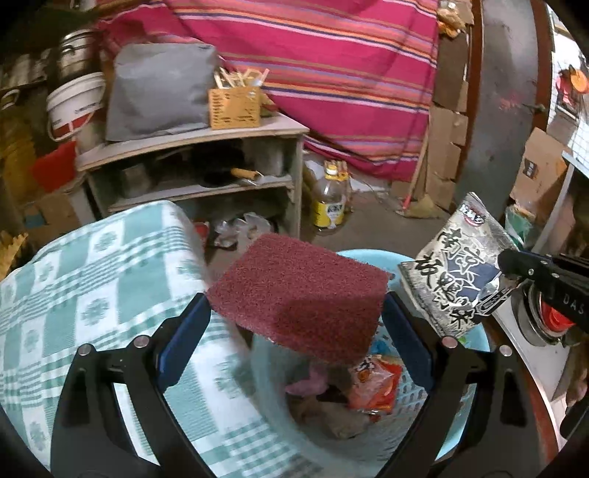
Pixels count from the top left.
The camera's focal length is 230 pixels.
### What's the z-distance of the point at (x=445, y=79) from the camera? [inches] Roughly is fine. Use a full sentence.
Seen from the camera, the point at (x=445, y=79) lies at a depth of 39 inches.

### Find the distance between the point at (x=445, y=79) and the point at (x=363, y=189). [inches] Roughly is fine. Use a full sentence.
As the crow flies, the point at (x=445, y=79) to the point at (x=363, y=189) is 40 inches.

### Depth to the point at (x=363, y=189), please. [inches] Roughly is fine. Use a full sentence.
Looking through the camera, the point at (x=363, y=189) is about 57 inches away.

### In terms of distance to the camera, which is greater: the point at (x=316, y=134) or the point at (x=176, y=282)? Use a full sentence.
Comparing the point at (x=316, y=134) with the point at (x=176, y=282), the object at greater depth is the point at (x=316, y=134).

